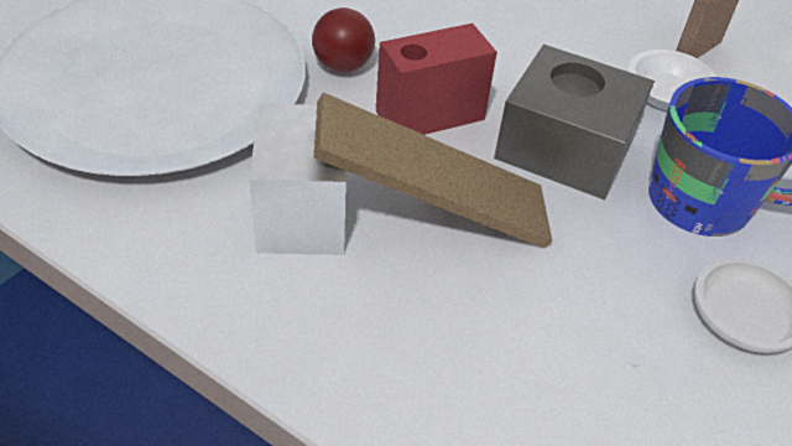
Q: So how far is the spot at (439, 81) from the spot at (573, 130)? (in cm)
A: 8.6
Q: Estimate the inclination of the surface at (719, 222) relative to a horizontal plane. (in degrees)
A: 84
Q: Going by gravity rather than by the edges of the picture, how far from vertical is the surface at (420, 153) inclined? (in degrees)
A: 64
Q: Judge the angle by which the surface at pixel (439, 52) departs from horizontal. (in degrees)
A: 0
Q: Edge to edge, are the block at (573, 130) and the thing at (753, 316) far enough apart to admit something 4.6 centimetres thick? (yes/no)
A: Yes
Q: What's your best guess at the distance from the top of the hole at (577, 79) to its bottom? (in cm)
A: 0.9
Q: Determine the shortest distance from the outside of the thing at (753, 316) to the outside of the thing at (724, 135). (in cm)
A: 2.5
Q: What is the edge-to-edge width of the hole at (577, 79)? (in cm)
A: 3.3
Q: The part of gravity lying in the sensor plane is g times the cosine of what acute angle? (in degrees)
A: 47
